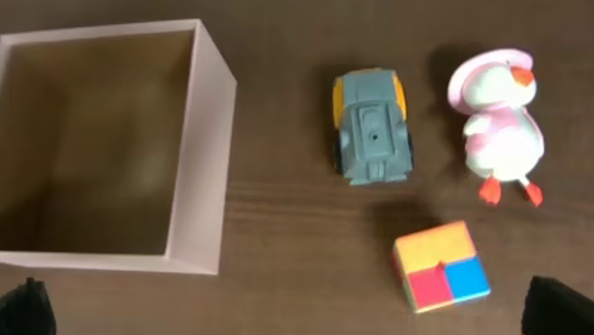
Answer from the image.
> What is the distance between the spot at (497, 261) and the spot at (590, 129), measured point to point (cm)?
Straight line: 13.7 cm.
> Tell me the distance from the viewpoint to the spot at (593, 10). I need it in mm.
Its depth is about 421 mm.
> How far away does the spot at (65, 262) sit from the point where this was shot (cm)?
About 33.3 cm.
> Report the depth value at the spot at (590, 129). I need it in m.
The spot at (590, 129) sits about 0.389 m away.
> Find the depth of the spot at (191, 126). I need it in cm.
I'd estimate 33.6 cm.
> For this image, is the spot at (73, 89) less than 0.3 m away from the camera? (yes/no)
no
